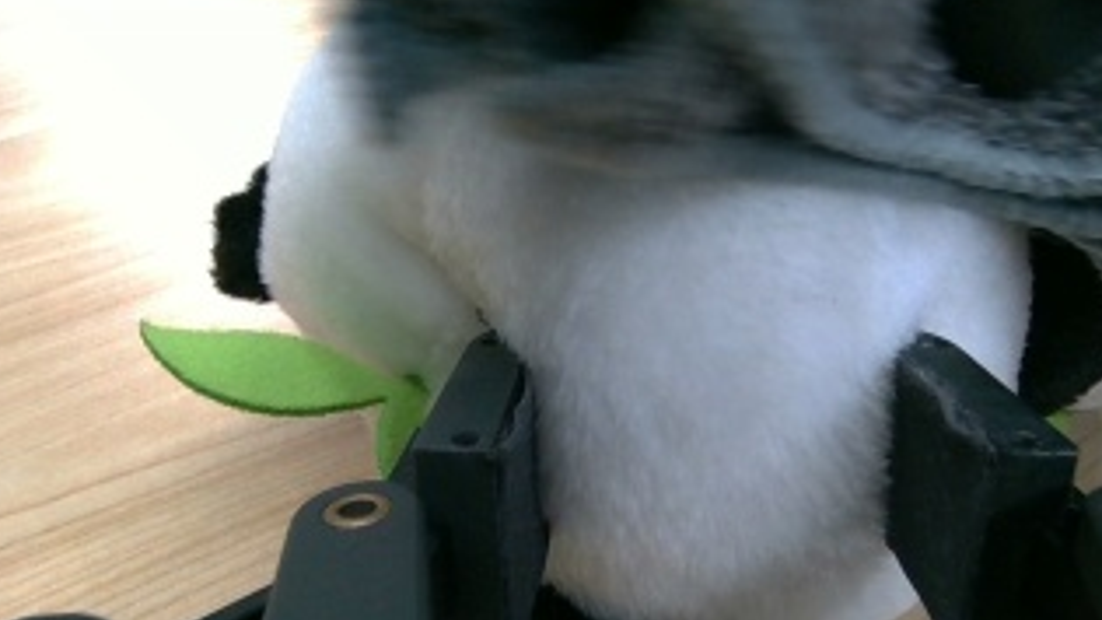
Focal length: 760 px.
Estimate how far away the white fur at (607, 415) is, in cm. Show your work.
True size ≈ 5.7 cm
Opposite edges: (564, 590), (667, 179)
Size in pixels = √((667 - 564)² + (590 - 179)²) = 424 px
Distance = focal length × true size / size in pixels = 760 × 5.7 / 424 = 10.2 cm
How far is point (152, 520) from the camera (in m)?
0.156
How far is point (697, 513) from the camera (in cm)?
9.8
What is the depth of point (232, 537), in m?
0.157
